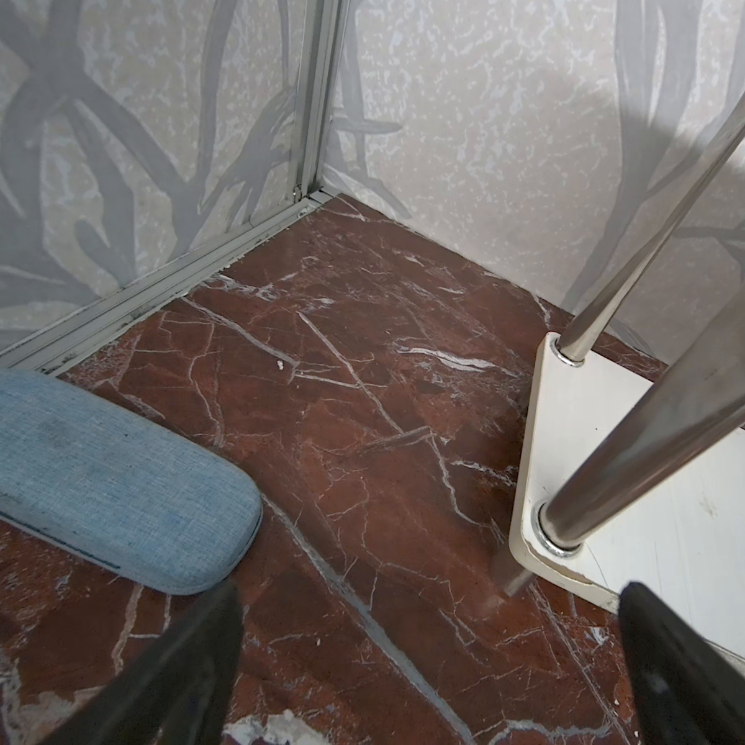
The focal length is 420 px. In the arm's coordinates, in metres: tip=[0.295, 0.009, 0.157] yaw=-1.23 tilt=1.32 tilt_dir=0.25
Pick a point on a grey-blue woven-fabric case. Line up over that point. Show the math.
Grey-blue woven-fabric case: at (20, 443)
Where the gripper would land: (314, 740)
Error right in the image ≈ -0.159 m
Error up in the image ≈ 0.088 m
Image right, in the arm's axes = (cos(yaw), sin(yaw)) = (cos(-1.23), sin(-1.23)) = (0.334, -0.942)
Image up, in the arm's axes = (-sin(yaw), cos(yaw)) = (0.942, 0.334)
Move = error right × image right + error up × image up = -0.159 × (0.334, -0.942) + 0.088 × (0.942, 0.334) = (0.030, 0.179) m
Target = tip + move = (0.295, 0.009) + (0.030, 0.179) = (0.325, 0.188) m
Length of the move = √(0.030² + 0.179²) = 0.181 m
Lined up already (within 0.02 m)? 0.181 ≥ 0.02, so no
